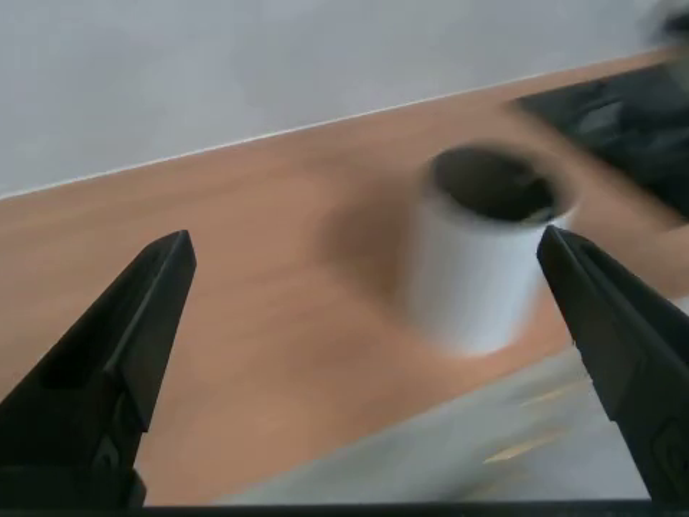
Find the depth of the spot at <471, 201>.
A. 12.6 in
B. 18.2 in
B
Give the depth of the spot at <274, 273> relative to the camera.
A. 49.9 in
B. 6.2 in
C. 24.9 in
D. 12.4 in
C
What's the front-to-back distance from the spot at <48, 221> to the spot at <635, 65>, relative to the camera?
A. 5.5 in
B. 30.6 in
C. 9.7 in
D. 17.3 in
D
Judging from the image, how far is the spot at <471, 201> from the spot at <274, 273>?
A. 34.1 in
B. 6.5 in
C. 11.3 in
D. 19.6 in
C
How far is the spot at <272, 239> from the spot at <48, 221>?
A. 6.1 in
B. 4.0 in
C. 9.3 in
D. 14.1 in
D
Quick one: depth of the spot at <465, 443>?
A. 54.9 in
B. 27.8 in
B
Is it more than 40 in from the camera to the spot at <32, 128>?
A. Yes
B. No
B
